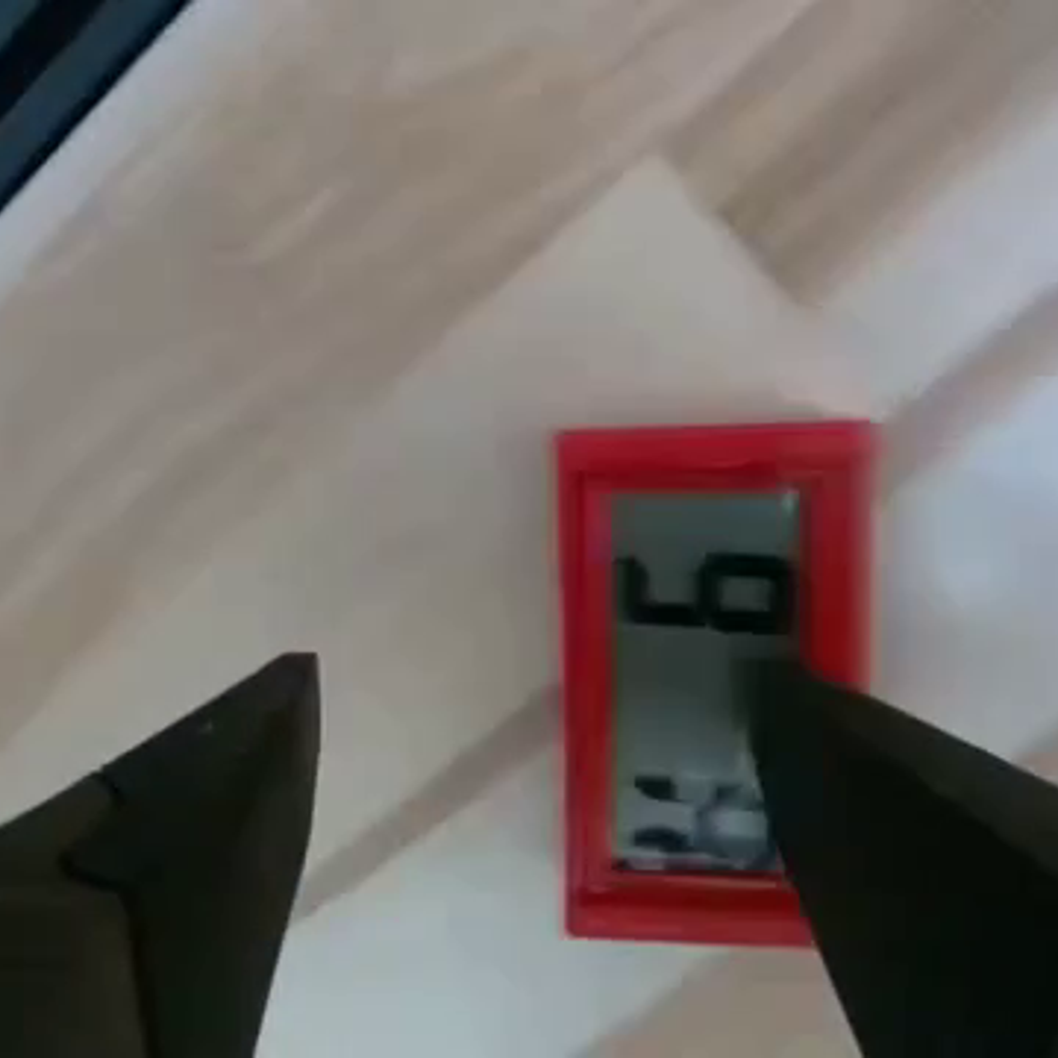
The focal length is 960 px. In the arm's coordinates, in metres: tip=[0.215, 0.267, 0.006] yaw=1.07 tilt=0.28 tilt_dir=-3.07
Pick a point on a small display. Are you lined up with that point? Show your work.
Small display: at (703, 545)
Going straight down, the gripper lands at: (547, 657)
Offset right in the picture: about 0.020 m
Offset up in the picture: about 0.016 m
Picture right, in the arm's axes = (cos(yaw), sin(yaw)) = (cos(1.07), sin(1.07)) = (0.480, 0.877)
Picture up, in the arm's axes = (-sin(yaw), cos(yaw)) = (-0.877, 0.480)
Move = offset right * picture right + offset up * picture up = 0.020 * (0.480, 0.877) + 0.016 * (-0.877, 0.480) = (-0.004, 0.025) m
New position = tip + move = (0.215, 0.267) + (-0.004, 0.025) = (0.211, 0.292) m
Distance to move = sqrt((-0.004)^2 + 0.025^2) = 0.025 m
Lined up (within 0.02 m)? 0.025 >= 0.02, so no
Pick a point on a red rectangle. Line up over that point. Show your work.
Red rectangle: at (809, 456)
Going straight down, the gripper lands at: (547, 657)
Offset right in the picture: about 0.031 m
Offset up in the picture: about 0.027 m
Picture right, in the arm's axes = (cos(yaw), sin(yaw)) = (cos(1.07), sin(1.07)) = (0.480, 0.877)
Picture up, in the arm's axes = (-sin(yaw), cos(yaw)) = (-0.877, 0.480)
Move = offset right * picture right + offset up * picture up = 0.031 * (0.480, 0.877) + 0.027 * (-0.877, 0.480) = (-0.009, 0.040) m
New position = tip + move = (0.215, 0.267) + (-0.009, 0.040) = (0.206, 0.307) m
Distance to move = sqrt((-0.009)^2 + 0.040^2) = 0.041 m
Lined up already (within 0.02 m)? 0.041 >= 0.02, so no
